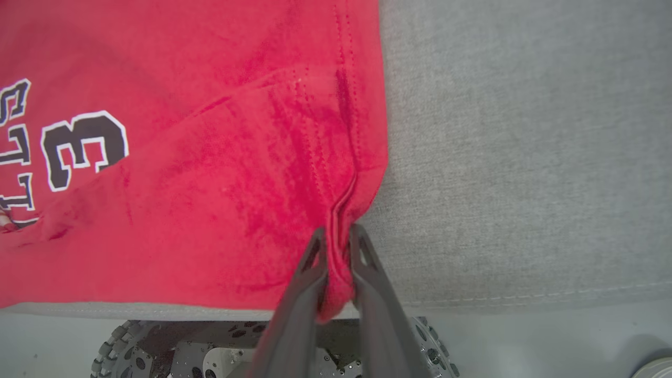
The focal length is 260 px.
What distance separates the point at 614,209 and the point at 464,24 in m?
0.092

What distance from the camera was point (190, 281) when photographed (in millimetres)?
136

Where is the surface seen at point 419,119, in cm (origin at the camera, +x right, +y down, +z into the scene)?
(3.4, -3.7, 10.7)

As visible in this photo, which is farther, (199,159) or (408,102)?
(199,159)

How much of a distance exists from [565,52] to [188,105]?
0.163 m

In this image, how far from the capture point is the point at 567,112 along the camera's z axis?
95 millimetres

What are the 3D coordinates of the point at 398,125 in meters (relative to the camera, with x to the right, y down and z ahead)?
(0.026, -0.035, 0.108)

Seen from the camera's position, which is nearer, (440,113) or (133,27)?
(440,113)

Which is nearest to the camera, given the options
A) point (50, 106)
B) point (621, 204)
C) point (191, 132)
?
point (621, 204)

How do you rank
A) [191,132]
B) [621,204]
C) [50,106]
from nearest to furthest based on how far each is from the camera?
[621,204], [191,132], [50,106]

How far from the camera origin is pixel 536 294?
108mm

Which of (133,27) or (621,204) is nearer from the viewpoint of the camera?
(621,204)

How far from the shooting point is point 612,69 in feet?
0.291

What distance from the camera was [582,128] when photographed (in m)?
0.094

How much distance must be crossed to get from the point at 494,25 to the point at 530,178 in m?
0.060

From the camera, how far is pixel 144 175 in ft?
0.442

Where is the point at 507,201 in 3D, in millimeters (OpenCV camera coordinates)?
(69, -3, 105)

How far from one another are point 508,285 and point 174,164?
166mm

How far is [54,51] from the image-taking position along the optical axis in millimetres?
141

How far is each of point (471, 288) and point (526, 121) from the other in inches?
2.85

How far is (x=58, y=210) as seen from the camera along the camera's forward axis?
15.2 cm

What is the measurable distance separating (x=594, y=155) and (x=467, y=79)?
56 mm

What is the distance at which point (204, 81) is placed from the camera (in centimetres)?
12.4
